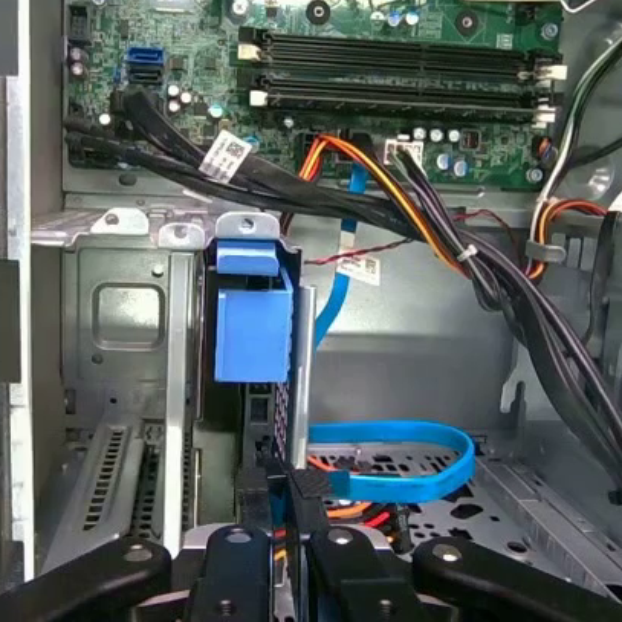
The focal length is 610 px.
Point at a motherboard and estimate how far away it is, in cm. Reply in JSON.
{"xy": [281, 17], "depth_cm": 29.4}
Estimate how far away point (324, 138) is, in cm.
27.6
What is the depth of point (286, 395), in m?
0.18
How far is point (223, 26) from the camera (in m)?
0.29
